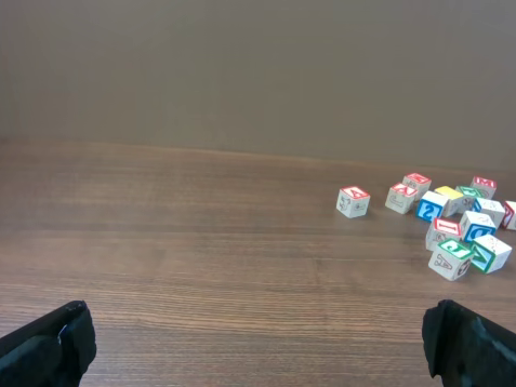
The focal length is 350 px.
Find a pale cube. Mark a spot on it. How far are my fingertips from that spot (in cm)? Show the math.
Where the fingertips would meet: at (261, 319), depth ≈ 9.5 cm
Pale cube: at (491, 249), depth ≈ 38.2 cm
Ahead = object depth - fingertip depth = 38.2 - 9.5 = 28.7 cm
Right of the fingertips ≈ 25.0 cm
Down from the fingertips ≈ 2.5 cm
Straight-line distance = √(ahead² + right² + down²) = √(28.7² + 25.0² + 2.5²) = 38.1 cm
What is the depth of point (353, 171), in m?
0.600
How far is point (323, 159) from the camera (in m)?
0.632
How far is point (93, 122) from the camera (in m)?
0.604
